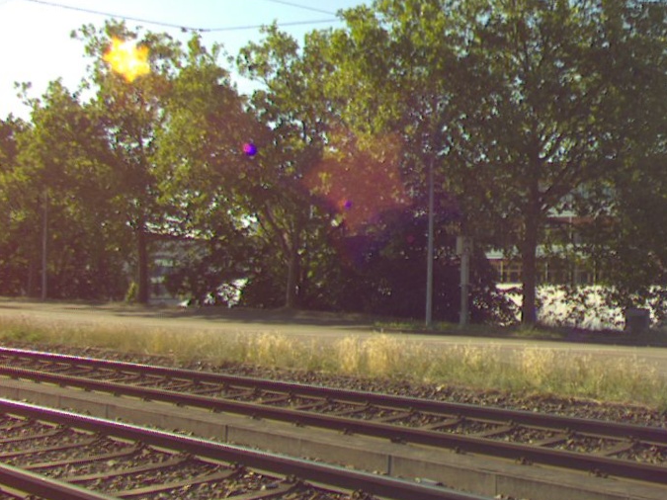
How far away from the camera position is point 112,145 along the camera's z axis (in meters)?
48.7

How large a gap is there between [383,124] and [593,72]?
7329 mm

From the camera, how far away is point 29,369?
1640 cm

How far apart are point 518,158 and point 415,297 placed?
888 cm

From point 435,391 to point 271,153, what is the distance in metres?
26.7

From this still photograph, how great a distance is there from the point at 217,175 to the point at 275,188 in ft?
14.3

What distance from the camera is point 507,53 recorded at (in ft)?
107

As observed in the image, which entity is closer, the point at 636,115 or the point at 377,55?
the point at 636,115

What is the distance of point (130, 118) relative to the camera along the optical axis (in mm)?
48907

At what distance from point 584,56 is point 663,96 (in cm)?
290

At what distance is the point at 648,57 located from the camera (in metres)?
31.7

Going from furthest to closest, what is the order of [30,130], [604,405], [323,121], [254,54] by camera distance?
1. [30,130]
2. [254,54]
3. [323,121]
4. [604,405]

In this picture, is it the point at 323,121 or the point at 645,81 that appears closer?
the point at 645,81

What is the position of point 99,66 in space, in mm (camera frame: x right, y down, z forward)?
(-11447, -8833, 50426)

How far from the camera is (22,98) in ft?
197

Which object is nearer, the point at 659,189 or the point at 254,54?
the point at 659,189

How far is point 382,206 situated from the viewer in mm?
41448

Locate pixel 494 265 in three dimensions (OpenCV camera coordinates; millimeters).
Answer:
(6656, 631, 40037)

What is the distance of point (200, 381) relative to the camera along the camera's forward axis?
13213mm

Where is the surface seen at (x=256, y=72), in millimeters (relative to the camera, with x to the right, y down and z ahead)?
(-3089, -7119, 41231)

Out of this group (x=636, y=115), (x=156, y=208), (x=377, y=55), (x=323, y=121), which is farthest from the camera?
(x=156, y=208)

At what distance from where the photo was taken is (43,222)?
197ft

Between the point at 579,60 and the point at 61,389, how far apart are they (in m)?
23.2
